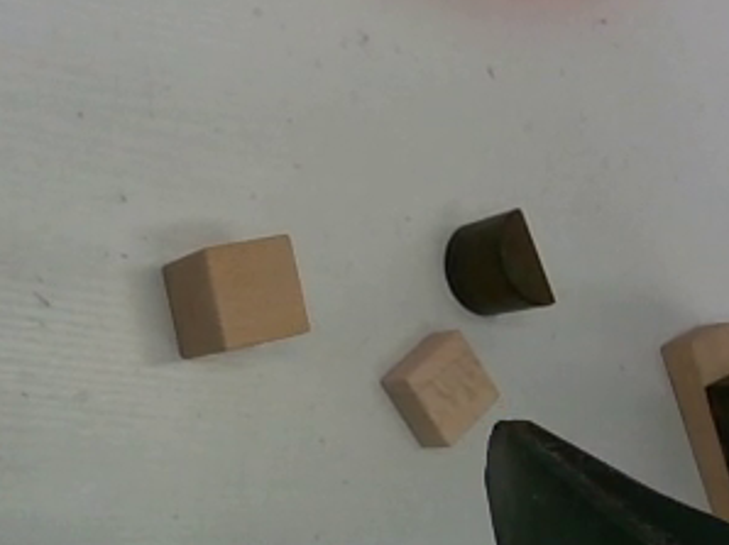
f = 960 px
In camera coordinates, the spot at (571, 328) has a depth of 39.5 centimeters.
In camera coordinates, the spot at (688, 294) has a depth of 44.2 centimeters.
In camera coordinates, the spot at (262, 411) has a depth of 30.3 centimeters.
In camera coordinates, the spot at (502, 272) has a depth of 33.5 centimeters.
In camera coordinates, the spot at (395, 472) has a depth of 33.0 centimeters.
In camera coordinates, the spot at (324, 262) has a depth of 32.7 centimeters.
